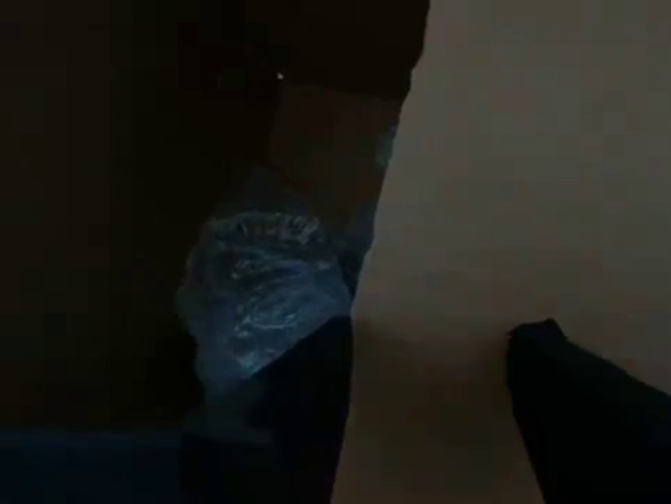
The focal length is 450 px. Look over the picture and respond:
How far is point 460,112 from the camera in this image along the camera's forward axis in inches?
3.93

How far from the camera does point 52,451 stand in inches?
1.40

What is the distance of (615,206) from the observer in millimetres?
95

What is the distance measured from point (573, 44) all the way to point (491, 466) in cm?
9.7

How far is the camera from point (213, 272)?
0.839 ft

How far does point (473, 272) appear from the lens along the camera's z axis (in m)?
0.099

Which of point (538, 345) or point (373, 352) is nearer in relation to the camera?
point (538, 345)

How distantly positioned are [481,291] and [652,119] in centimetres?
5.4

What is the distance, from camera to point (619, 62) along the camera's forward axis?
9.5 centimetres

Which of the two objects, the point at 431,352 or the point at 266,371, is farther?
the point at 431,352

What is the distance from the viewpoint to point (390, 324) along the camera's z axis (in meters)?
0.101

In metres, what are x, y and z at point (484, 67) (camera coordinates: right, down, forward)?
(0.034, -0.041, 0.099)

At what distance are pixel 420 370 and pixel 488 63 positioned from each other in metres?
0.070

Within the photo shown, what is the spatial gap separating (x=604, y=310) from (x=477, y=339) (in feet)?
0.095

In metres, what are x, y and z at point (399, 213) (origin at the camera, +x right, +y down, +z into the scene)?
(0.014, -0.009, 0.101)

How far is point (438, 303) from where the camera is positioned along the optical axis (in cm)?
10.0

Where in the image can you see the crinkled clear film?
[267,286]
